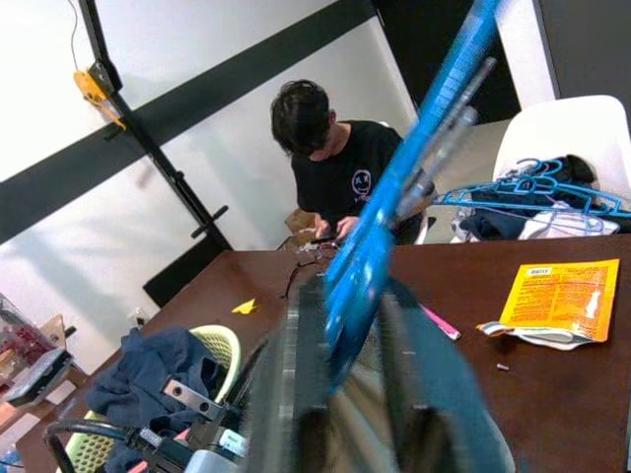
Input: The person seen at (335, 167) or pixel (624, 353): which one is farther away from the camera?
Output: The person seen at (335, 167) is further away.
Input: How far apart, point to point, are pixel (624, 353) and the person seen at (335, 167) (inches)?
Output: The distance is about 37.9 inches.
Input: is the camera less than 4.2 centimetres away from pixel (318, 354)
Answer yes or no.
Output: No.
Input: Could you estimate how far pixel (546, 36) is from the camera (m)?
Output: About 1.387 metres from the camera.
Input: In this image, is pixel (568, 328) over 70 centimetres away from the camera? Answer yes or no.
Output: No.
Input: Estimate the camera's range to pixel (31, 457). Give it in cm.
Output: Close to 79.9 centimetres.
